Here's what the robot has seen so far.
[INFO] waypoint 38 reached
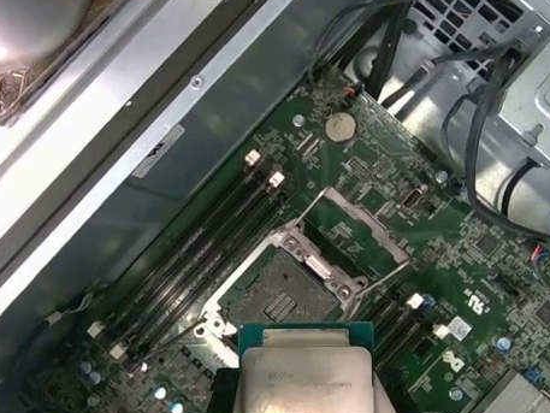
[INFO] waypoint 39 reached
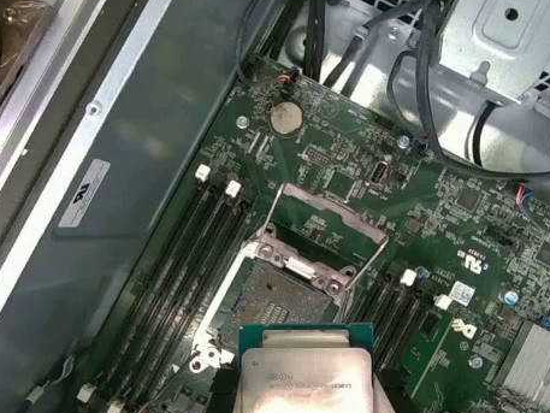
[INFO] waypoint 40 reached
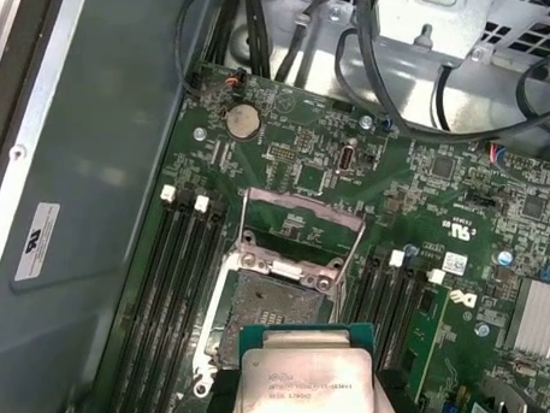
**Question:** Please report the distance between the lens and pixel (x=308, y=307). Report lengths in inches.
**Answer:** 11.1 inches

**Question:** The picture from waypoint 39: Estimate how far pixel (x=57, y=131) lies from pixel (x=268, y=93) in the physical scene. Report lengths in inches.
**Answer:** 6.7 inches

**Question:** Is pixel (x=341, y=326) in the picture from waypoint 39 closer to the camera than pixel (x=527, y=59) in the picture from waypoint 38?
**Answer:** yes

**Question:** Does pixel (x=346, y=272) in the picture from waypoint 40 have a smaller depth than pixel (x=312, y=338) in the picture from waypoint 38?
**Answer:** no

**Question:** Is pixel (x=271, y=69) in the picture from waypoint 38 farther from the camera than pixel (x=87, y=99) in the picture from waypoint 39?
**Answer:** yes

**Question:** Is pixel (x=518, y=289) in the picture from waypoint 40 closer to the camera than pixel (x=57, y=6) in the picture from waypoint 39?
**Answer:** yes

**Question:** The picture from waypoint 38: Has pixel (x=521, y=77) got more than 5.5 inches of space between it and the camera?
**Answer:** yes

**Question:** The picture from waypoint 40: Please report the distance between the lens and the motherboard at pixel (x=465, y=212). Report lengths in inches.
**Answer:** 11.1 inches

